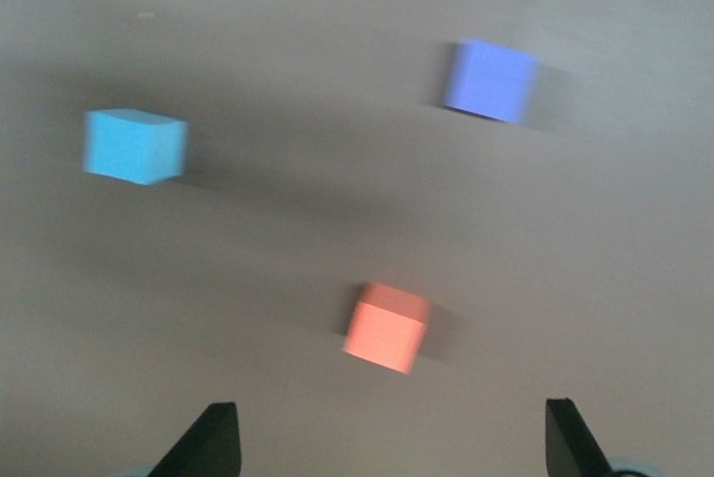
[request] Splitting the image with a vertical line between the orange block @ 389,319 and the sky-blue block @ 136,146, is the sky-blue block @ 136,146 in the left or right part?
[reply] Left.
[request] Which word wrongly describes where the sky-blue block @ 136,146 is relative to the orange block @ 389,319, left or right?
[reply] Right.
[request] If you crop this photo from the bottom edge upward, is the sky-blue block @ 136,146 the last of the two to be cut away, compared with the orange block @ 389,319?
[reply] Yes.
